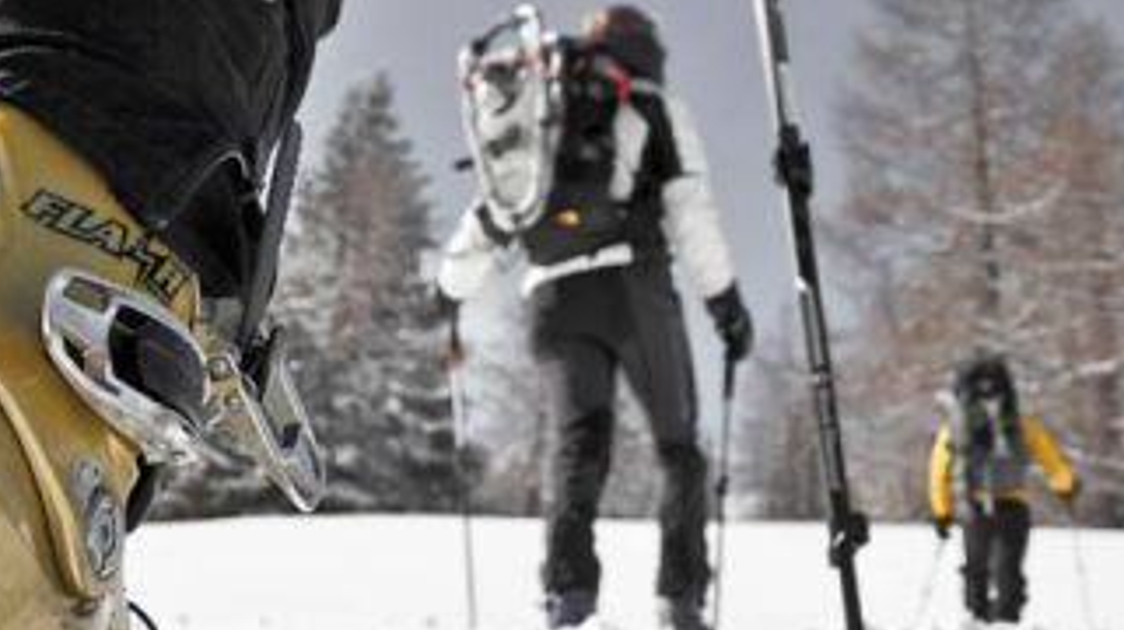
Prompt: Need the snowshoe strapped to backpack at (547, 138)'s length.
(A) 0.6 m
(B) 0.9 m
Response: A

